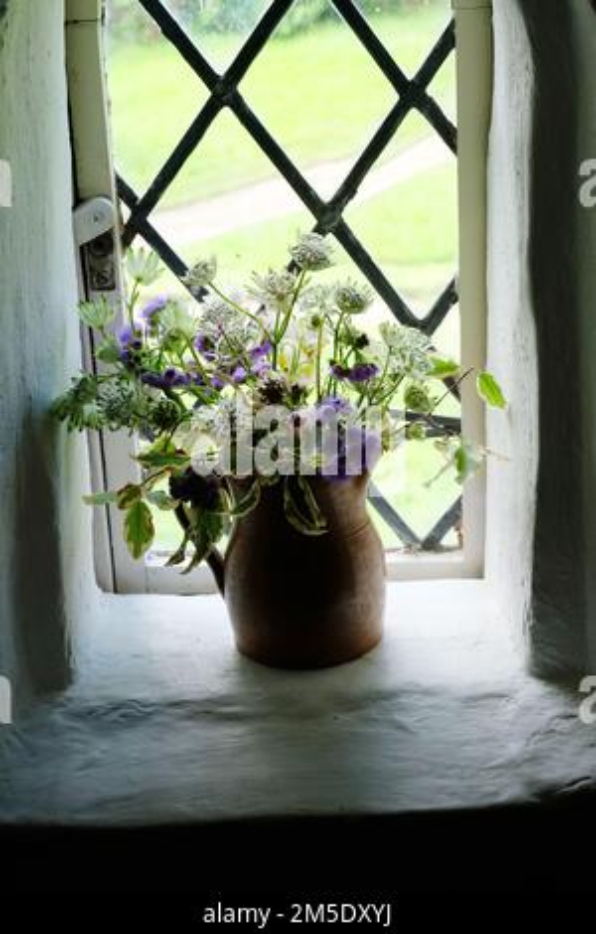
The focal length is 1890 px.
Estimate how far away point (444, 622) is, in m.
1.781
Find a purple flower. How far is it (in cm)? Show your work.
Pixel: (352, 454)
Edges: (324, 475), (378, 434)
Apparent size = √((378 − 324)² + (475 − 434)²) = 68 px
Actual size ≈ 5.8 cm
Distance from the camera = focal length × actual size / apparent size = 1890 × 5.8 / 68 = 161.2 cm
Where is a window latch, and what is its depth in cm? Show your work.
Pixel: (96, 241)
Edges: (92, 199), (102, 291)
Apparent size = √((102 − 92)² + (291 − 199)²) = 93 px
Actual size ≈ 8.6 cm
Distance from the camera = focal length × actual size / apparent size = 1890 × 8.6 / 93 = 174.8 cm
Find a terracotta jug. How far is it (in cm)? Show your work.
Pixel: (304, 581)
Edges: (275, 666), (342, 479)
Apparent size = √((342 − 275)² + (666 − 479)²) = 199 px
Actual size ≈ 17.5 cm
Distance from the camera = focal length × actual size / apparent size = 1890 × 17.5 / 199 = 166.2 cm
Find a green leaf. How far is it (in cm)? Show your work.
Pixel: (298, 515)
Edges: (285, 481), (314, 535)
Apparent size = √((314 − 285)² + (535 − 481)²) = 61 px
Actual size ≈ 5.2 cm
Distance from the camera = focal length × actual size / apparent size = 1890 × 5.2 / 61 = 161.1 cm
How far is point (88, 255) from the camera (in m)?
1.775
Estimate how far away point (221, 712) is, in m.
1.658
